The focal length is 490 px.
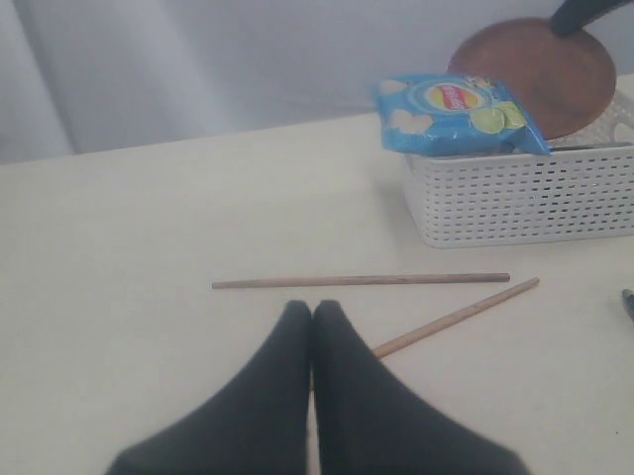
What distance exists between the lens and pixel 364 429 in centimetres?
6.3

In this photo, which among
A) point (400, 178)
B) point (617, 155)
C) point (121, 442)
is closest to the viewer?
point (121, 442)

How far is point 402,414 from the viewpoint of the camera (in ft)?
0.224

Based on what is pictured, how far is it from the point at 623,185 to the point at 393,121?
7.54 inches

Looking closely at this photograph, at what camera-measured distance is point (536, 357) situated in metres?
0.330

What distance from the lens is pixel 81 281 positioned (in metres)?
0.440

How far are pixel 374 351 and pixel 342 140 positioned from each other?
348 millimetres

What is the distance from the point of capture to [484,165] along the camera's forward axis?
38.0 cm

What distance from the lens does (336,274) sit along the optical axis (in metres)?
0.416

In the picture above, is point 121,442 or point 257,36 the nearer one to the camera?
point 121,442

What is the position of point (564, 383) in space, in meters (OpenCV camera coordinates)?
(0.158, 0.107, 0.313)

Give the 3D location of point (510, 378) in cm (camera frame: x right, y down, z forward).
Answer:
(12.7, 10.6, 31.9)

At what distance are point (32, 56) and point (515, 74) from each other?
59.3 cm

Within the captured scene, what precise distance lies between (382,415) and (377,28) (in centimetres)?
68.4

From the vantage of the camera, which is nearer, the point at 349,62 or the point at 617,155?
the point at 617,155

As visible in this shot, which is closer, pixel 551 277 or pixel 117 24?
pixel 551 277

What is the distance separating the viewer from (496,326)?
1.167 feet

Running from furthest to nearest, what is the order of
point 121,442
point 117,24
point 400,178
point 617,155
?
1. point 117,24
2. point 400,178
3. point 617,155
4. point 121,442

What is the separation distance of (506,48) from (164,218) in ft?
1.230

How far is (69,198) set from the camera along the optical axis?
56.5 centimetres

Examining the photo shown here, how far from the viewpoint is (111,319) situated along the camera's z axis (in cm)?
39.8

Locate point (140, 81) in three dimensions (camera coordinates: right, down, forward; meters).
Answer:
(-0.246, -0.189, 0.690)

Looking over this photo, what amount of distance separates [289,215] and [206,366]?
189mm
